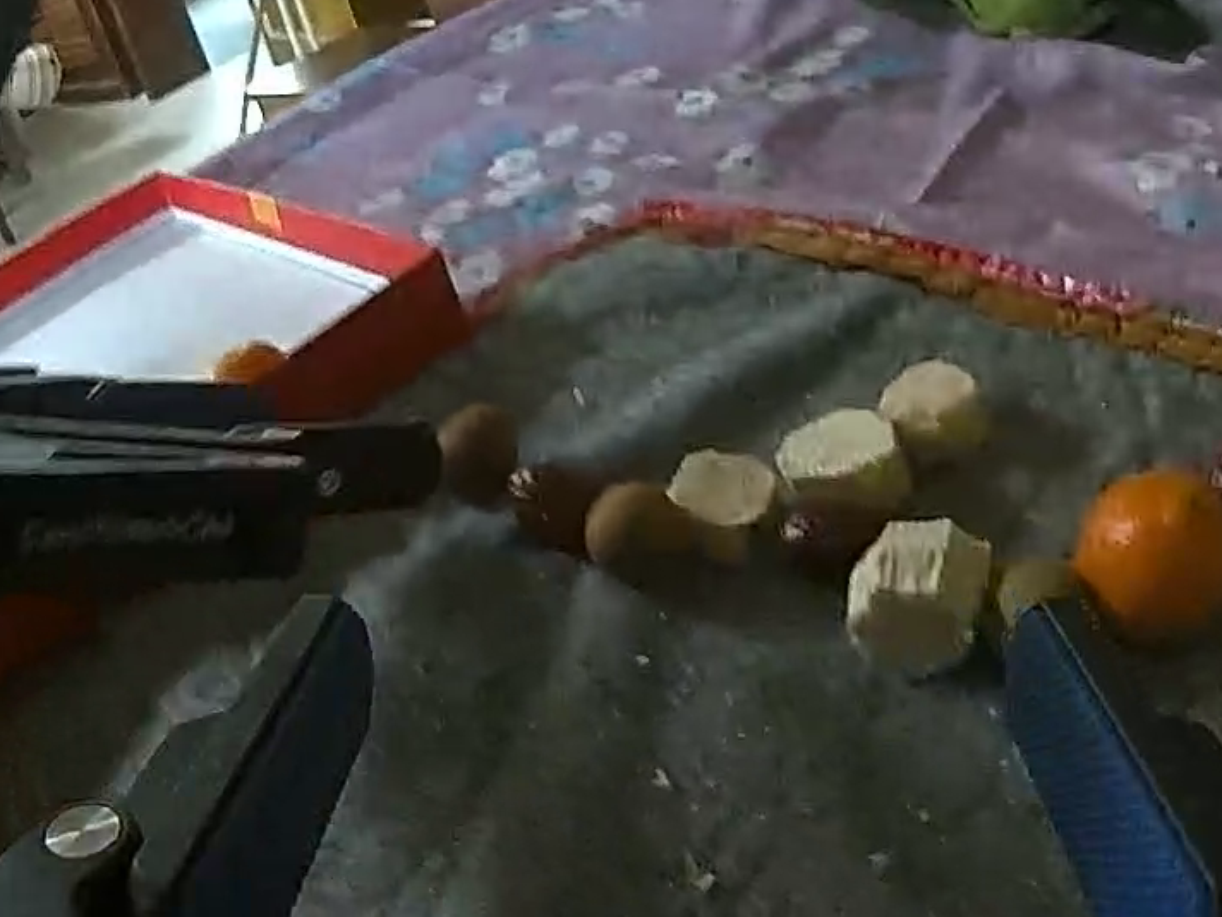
If the pale chunk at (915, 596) were pushed toward the right edge of the photo, would it get horizontally farther from the orange at (1154, 550)?
no

If I'm looking into the lens and want the pale chunk moved next to the brown fruit at (476, 442), do I move it to my left or right?
right

Should someone behind the camera, looking the same way, grab the orange at (1154, 550) with their right or left hand to avoid reaching across their body?
right

